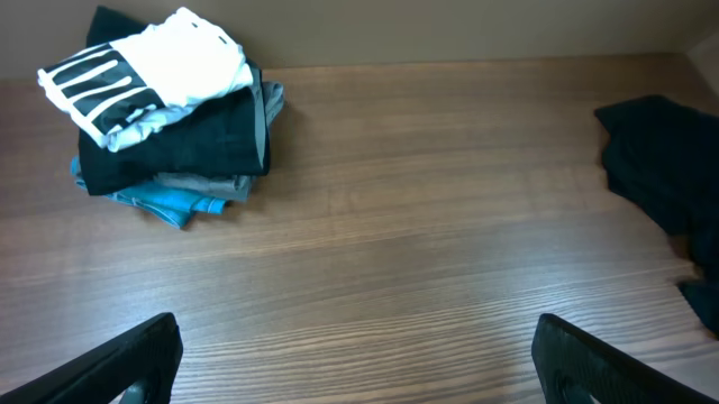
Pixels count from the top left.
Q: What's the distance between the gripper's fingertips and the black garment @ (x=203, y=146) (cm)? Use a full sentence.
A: The straight-line distance between the gripper tips and the black garment @ (x=203, y=146) is 44.6 centimeters.
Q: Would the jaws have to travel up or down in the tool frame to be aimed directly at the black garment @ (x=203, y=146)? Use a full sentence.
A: In the gripper's frame, pointing straight at the black garment @ (x=203, y=146) requires the gripper to move down.
